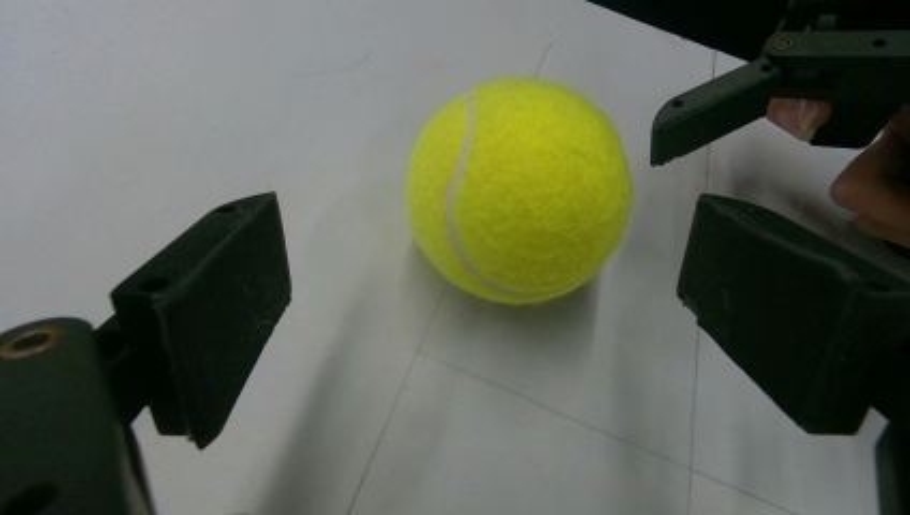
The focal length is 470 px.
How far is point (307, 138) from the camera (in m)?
0.181
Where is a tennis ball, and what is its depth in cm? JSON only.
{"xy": [520, 181], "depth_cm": 11.2}
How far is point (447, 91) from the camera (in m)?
0.214
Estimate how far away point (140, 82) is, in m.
0.177
